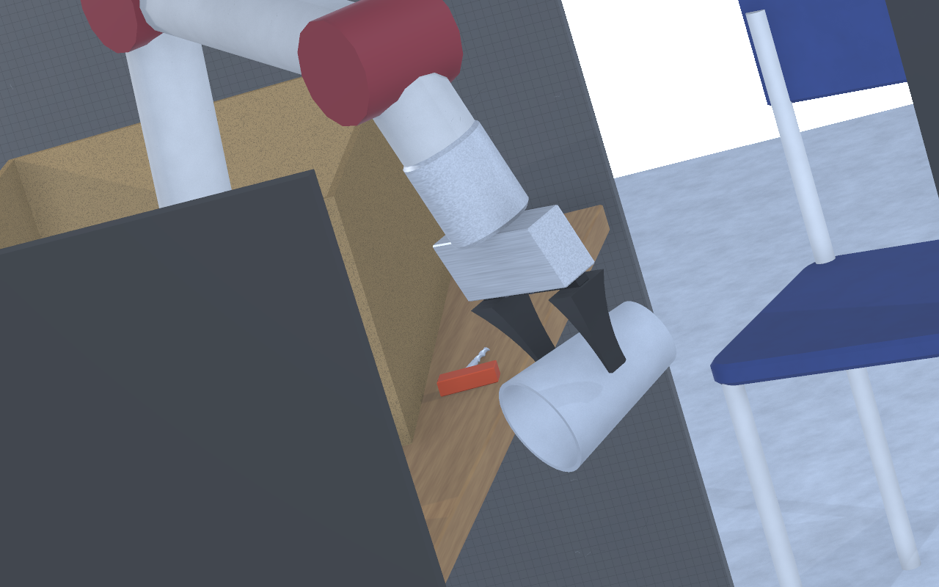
the depth at the cup near x=583, y=389 in m? Number only.

2.25

the depth at the block near x=468, y=378 in m? Number only.

2.97

the depth at pixel x=53, y=144 in m? Number only.

3.60

the depth at pixel x=325, y=177 in m? Number only.

3.42

the depth at pixel x=287, y=268 in m? Number only.

2.48

the depth at pixel x=430, y=309 in m? Number only.

3.19

What distance is pixel x=306, y=359 from the camera at in m? Number only.

2.50

depth of pixel x=713, y=571
Report lengths in m. Number only.

3.61

